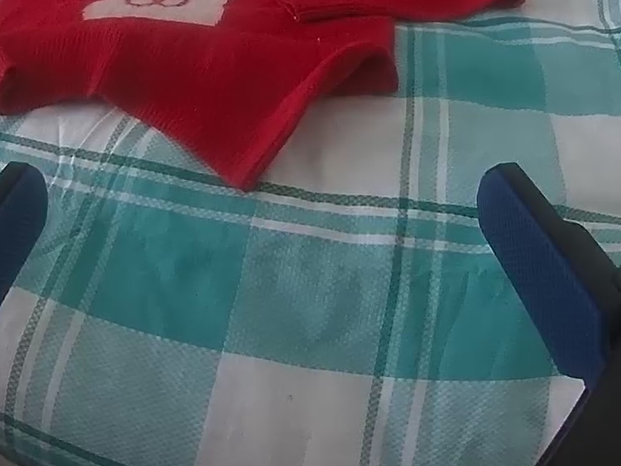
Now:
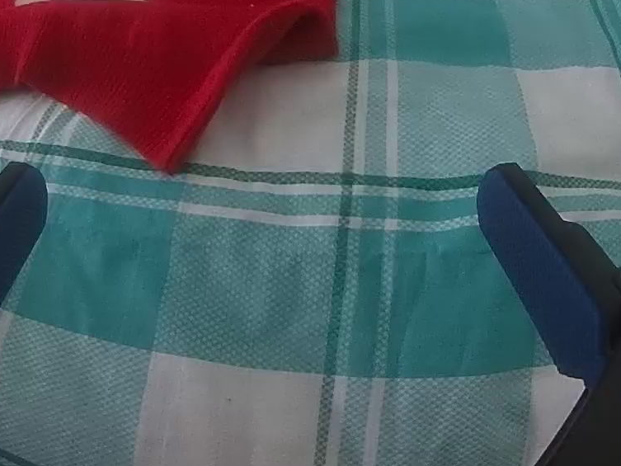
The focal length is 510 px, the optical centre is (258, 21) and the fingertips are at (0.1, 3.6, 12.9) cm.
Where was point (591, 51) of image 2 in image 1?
[616, 101]
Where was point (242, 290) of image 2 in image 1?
[306, 300]
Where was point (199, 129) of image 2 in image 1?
[274, 153]
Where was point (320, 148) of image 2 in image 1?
[379, 175]
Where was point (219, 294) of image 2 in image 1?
[285, 302]
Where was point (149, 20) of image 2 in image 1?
[223, 46]
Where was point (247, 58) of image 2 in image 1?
[318, 91]
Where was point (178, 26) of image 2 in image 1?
[251, 55]
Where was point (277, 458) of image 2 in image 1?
[327, 451]
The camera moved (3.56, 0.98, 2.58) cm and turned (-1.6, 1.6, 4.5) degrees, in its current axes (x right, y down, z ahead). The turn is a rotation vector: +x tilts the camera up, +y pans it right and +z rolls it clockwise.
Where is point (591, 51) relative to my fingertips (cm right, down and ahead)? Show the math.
Same point in image 1: (616, 101)
Lens distortion: too large to triangulate
Depth by eye: about 27.2 cm
Right of the camera: about 21.1 cm
Down from the camera: about 1.9 cm
Offset = (right, down, depth) - fingertips = (21.1, 1.9, 27.2) - (0.1, 3.6, 12.9) = (21.0, -1.7, 14.3) cm
If I closed now, would that point be between the fingertips? no
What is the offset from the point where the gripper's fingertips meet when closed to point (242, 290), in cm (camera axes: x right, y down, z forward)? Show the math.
Same point in image 1: (306, 300)
Lens distortion: too large to triangulate
Depth by eye: about 20.6 cm
Right of the camera: about -0.7 cm
Down from the camera: about 12.1 cm
Offset = (right, down, depth) - fingertips = (-0.7, 12.1, 20.6) - (0.1, 3.6, 12.9) = (-0.8, 8.5, 7.7) cm
If I closed now, would that point be between the fingertips? no
